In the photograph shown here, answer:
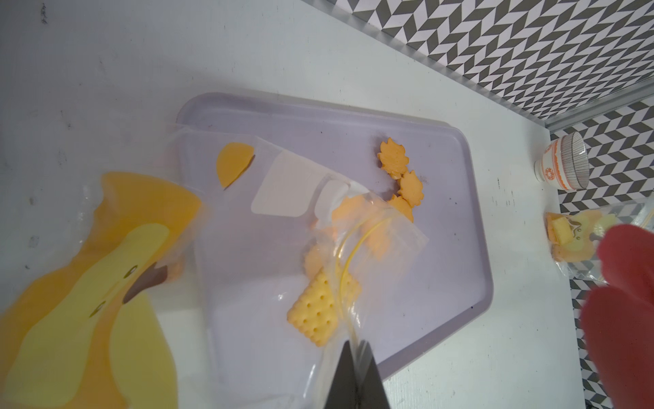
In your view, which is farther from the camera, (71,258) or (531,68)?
(531,68)

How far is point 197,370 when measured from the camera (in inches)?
6.47

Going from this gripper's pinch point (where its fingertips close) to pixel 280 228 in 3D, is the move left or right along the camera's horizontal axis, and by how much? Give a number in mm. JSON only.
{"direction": "left", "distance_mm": 55}

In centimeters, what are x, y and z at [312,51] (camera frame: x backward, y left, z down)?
(-25.2, 3.1, -16.8)

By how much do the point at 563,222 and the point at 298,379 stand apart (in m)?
0.65

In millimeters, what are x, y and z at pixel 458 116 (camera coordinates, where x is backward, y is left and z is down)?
(-401, -207, -161)

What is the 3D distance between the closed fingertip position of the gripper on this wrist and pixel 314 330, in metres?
0.12

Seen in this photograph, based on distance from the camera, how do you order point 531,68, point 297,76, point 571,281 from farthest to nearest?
point 571,281, point 531,68, point 297,76

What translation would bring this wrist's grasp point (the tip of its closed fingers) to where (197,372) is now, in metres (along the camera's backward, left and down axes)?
(-0.069, 0.104, 0.056)

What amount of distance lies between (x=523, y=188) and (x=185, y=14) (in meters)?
0.63

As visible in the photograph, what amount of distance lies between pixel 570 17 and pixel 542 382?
0.60 meters

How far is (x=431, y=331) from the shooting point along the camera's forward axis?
30.0 centimetres

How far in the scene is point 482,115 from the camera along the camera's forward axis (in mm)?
449

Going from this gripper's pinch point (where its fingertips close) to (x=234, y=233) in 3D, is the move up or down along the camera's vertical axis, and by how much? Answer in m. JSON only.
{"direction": "up", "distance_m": 0.036}

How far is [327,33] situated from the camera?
0.27 meters

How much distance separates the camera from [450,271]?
338mm

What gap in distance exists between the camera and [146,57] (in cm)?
17.2

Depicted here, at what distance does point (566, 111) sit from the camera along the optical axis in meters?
0.59

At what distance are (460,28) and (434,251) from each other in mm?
305

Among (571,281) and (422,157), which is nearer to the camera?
(422,157)

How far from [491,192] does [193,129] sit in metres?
0.47

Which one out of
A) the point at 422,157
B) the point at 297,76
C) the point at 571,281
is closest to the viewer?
the point at 297,76

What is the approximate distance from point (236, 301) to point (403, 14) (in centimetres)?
37.4

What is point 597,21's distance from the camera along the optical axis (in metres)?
0.34

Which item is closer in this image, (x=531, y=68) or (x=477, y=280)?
(x=477, y=280)

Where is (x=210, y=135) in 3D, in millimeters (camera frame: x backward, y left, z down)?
(-183, 104, -59)

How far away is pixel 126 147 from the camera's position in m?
0.16
